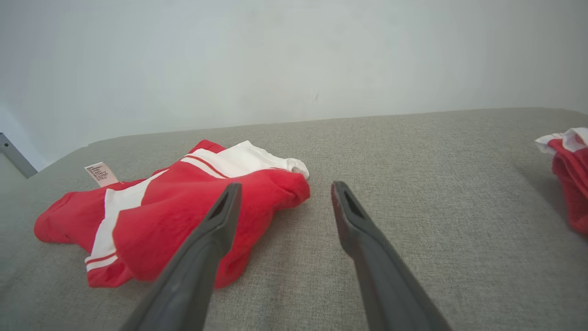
camera to pixel (x=232, y=196) distance pls
[m]

Looks like 0.100 m.

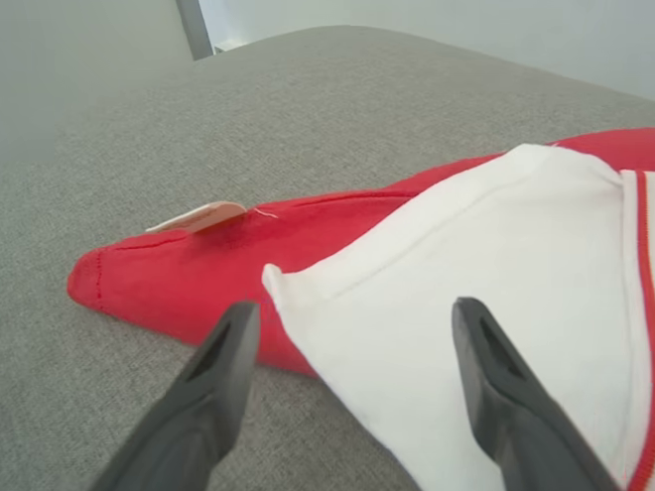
camera to pixel (x=416, y=169) distance pls
[m]

Looks like 0.239 m.

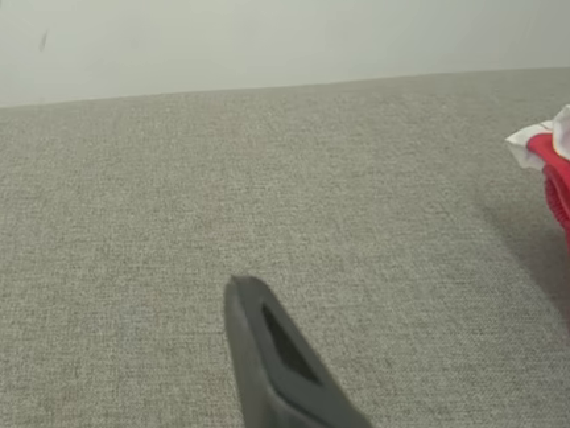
camera to pixel (x=447, y=25) distance pls
[m]

Looks like 0.594 m.

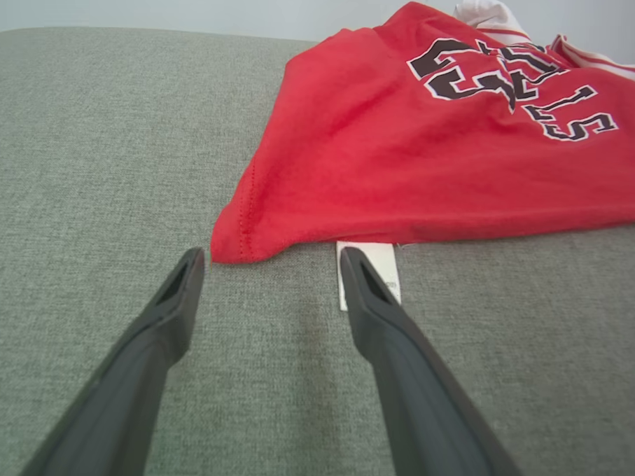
camera to pixel (x=107, y=316) distance pls
[m]

Looks like 0.117 m.

